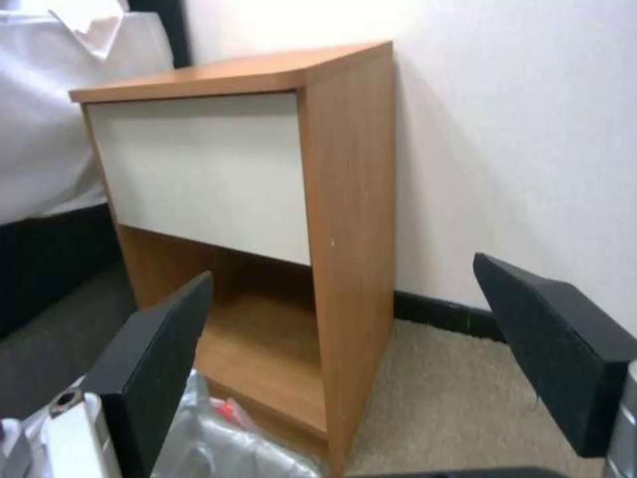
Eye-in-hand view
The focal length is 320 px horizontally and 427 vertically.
Depth reading at the spot at pixel (x=612, y=175)? Round it.
Answer:
The picture puts the spot at pixel (x=612, y=175) at a depth of 0.49 m.
How far does the spot at pixel (x=113, y=139) lie from the point of view of this shot? Round it.
Answer:
The range from the camera to the spot at pixel (x=113, y=139) is 0.46 m.
Does the spot at pixel (x=407, y=50) appear closer to the camera than the spot at pixel (x=223, y=146) in this picture? Write 1 for yes and 0 for no.
Answer:
0
Need depth of the spot at pixel (x=281, y=220) from the camera. Round it.
Answer:
From the lens, the spot at pixel (x=281, y=220) is about 0.38 m away.
